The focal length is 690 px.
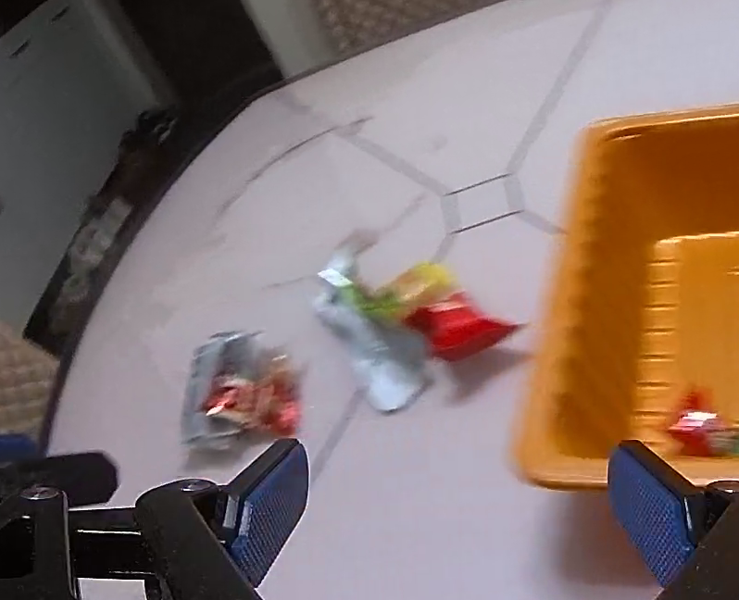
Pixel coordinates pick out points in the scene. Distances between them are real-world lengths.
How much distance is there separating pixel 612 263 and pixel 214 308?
310 millimetres

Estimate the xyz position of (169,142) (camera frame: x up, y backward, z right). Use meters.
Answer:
(0.716, -3.049, -0.936)

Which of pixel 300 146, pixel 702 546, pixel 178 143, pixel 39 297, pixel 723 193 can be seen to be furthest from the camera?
pixel 178 143

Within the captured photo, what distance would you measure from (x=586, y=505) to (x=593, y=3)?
525mm

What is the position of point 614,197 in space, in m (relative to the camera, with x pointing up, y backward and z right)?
(0.051, -0.329, 0.122)

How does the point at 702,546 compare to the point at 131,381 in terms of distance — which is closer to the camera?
the point at 702,546

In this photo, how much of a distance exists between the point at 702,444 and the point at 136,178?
9.433 ft

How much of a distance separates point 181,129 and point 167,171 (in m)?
0.37

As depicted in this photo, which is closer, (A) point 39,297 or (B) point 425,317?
(B) point 425,317

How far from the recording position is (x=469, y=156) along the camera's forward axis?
0.51m

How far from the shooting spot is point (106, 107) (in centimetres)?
295.3

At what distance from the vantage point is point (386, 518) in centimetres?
32.1

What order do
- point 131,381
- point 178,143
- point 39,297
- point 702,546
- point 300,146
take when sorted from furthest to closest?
1. point 178,143
2. point 39,297
3. point 300,146
4. point 131,381
5. point 702,546

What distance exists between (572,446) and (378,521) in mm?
117

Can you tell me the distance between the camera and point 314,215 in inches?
21.34

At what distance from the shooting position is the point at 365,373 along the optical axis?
15.10 inches

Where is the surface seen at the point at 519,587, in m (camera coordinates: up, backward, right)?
(-0.120, -0.266, 0.059)

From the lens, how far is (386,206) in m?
0.51

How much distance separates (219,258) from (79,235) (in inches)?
87.71

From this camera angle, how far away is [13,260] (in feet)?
7.35

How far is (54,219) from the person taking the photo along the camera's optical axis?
2490 mm

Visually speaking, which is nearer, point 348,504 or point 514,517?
point 514,517

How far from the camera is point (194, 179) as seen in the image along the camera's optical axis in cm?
70.5
